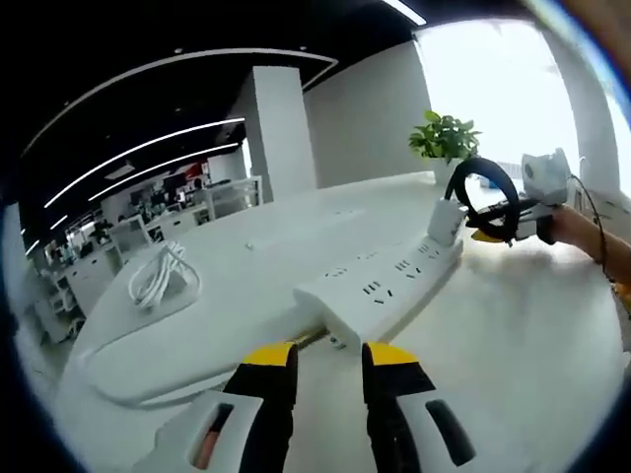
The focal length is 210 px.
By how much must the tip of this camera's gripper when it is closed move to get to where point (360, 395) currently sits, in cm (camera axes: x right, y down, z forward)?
(2.6, 4.3, -2.3)

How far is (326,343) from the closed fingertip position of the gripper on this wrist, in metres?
0.039

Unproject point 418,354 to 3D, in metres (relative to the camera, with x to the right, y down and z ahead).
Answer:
(0.066, 0.076, 0.118)

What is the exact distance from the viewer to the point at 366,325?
142 mm

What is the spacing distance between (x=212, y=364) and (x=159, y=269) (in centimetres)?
20.8

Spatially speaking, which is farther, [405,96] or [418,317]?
[405,96]

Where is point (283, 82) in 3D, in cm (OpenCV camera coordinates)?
(-50.3, -206.8, 201.1)

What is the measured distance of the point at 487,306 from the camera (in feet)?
0.443

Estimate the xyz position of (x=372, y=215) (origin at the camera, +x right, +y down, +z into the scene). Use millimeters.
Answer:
(101, -60, 416)

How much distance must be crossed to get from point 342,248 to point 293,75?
9.406 ft

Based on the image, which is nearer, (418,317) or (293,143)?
(418,317)

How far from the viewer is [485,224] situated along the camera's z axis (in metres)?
0.202

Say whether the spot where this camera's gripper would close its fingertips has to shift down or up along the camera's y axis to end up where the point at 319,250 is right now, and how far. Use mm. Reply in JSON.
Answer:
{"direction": "up", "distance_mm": 41}

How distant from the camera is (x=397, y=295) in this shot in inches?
6.50

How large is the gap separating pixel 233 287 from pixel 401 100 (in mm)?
2383

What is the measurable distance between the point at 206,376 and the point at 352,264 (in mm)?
165

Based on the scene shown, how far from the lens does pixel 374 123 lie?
211.2cm

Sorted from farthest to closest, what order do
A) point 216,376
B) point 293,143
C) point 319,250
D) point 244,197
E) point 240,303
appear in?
point 293,143
point 244,197
point 319,250
point 240,303
point 216,376

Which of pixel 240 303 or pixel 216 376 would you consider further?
pixel 240 303

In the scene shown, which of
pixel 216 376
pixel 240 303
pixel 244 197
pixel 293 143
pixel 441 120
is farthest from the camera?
pixel 293 143

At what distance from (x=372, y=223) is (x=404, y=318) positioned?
0.792 ft

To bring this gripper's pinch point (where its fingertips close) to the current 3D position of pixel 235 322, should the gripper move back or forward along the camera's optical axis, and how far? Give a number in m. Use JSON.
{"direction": "forward", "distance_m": 0.048}

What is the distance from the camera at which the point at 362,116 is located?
7.189 feet

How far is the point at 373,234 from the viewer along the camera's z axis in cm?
32.2

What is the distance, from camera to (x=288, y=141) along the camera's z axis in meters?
2.289

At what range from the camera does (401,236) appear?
300mm

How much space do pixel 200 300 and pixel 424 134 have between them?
98.8 centimetres
